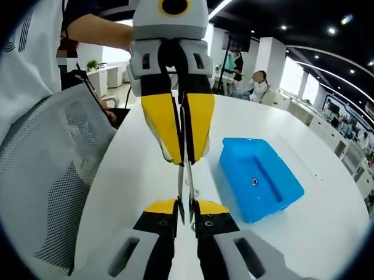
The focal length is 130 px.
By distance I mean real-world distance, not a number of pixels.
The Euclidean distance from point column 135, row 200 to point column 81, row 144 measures 0.18 m.
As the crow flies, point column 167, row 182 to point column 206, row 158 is 0.11 m.
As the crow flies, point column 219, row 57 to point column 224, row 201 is 4.27 m.
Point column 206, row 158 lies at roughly 0.28 m from the camera.
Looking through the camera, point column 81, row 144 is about 0.22 m away.
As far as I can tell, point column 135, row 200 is 0.17 m from the camera.
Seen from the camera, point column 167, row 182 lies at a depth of 0.21 m.
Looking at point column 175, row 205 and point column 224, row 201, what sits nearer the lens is point column 175, row 205.
